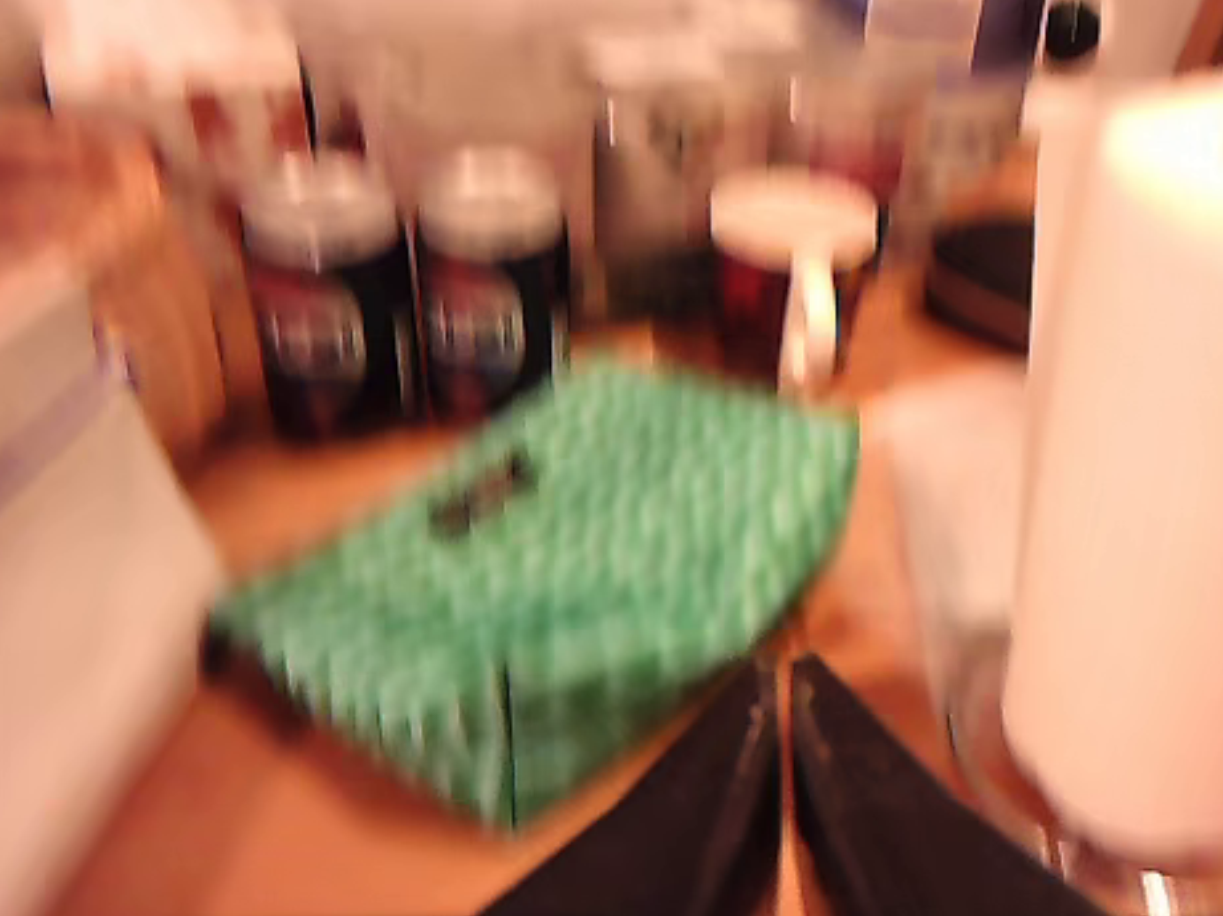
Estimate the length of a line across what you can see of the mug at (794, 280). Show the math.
Physical size ~ 7.1 cm
Opposite edges: (717, 280), (866, 280)
Size in the image = 866 - 717 = 149 px
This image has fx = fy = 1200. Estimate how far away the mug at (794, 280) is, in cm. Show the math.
Depth = focal length * physical size / size in the image = 1200 * 7.1 / 149 = 57.2 cm
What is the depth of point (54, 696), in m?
0.346
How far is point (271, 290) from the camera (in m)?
0.478
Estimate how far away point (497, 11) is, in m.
0.699
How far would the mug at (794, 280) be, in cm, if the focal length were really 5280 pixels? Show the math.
Depth = focal length * physical size / size in the image = 5280 * 7.1 / 149 = 251.6 cm
